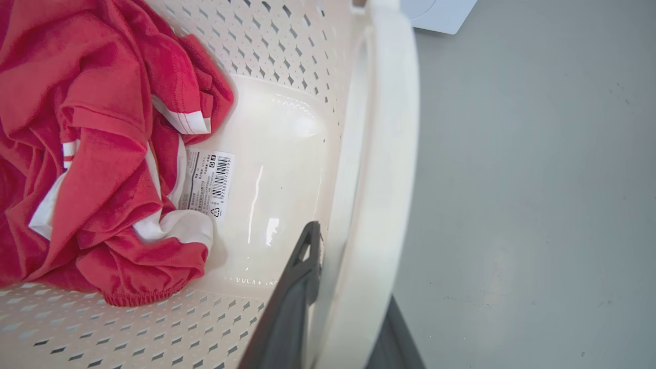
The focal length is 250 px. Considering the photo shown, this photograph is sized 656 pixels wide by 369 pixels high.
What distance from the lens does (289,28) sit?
13.3cm

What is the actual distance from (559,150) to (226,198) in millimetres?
260

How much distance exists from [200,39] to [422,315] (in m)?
0.255

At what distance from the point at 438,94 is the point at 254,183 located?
16.2cm

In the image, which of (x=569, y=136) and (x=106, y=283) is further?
(x=569, y=136)

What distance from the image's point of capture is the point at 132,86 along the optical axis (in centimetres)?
14.3

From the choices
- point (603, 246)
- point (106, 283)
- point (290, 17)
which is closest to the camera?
point (290, 17)

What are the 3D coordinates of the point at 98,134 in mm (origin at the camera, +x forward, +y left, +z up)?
(136, 130, 28)

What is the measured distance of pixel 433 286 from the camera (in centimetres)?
19.2

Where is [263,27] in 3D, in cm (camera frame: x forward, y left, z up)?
(13.8, 3.6, 8.8)

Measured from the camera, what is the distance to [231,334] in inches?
5.98

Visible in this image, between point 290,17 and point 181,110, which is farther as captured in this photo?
point 181,110

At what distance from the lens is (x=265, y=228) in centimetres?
19.7

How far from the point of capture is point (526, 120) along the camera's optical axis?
188mm

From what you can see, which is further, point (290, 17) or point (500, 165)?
point (500, 165)

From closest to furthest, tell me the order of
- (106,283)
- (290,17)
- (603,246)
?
1. (290,17)
2. (106,283)
3. (603,246)

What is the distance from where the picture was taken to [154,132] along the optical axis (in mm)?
176

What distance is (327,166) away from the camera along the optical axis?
19.6 centimetres

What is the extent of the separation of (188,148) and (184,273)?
9.6 centimetres

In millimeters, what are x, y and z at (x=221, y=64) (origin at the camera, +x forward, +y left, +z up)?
(182, 78, 88)

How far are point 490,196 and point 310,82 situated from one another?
15.8 cm

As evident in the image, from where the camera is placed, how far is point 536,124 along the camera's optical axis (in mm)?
187

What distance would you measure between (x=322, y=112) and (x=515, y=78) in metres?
0.154
